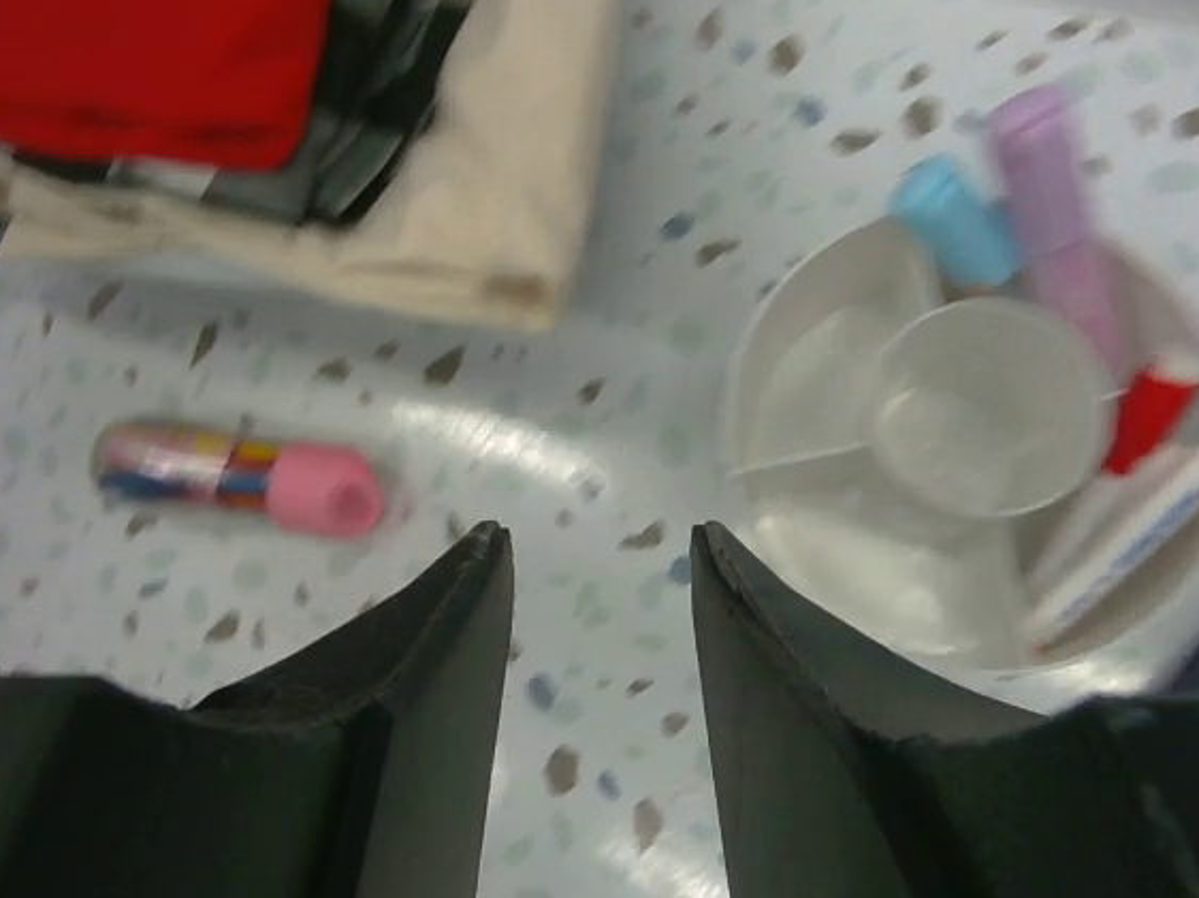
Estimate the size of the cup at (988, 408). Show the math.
Real size ≈ 6.4 cm
Edges: (872, 392), (1113, 427)
Apparent size = √((1113 - 872)² + (427 - 392)²) = 244 px
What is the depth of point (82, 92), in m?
0.277
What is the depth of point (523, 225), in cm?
26.2
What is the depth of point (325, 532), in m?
0.368
